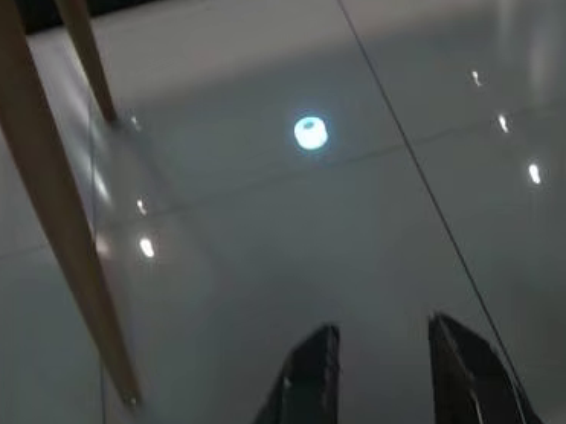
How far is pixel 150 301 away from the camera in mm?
983

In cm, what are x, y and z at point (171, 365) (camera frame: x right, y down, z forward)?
(-16.0, 22.2, 90.4)

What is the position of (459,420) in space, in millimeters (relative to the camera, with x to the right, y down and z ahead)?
(24, 29, 82)

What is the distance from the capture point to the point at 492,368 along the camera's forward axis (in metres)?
0.086

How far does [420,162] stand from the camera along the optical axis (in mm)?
1093

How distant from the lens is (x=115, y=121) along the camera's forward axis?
129.7 centimetres

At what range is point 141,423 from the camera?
2.811 ft

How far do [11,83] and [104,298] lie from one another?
30.5 cm

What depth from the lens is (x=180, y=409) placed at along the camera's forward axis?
33.82 inches

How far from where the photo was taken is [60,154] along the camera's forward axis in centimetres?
62.3

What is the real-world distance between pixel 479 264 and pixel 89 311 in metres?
0.561

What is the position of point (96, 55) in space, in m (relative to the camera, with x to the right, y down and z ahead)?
(-0.332, -0.279, 1.182)

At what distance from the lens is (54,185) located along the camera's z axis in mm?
621

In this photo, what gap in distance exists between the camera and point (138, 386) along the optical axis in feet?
2.884
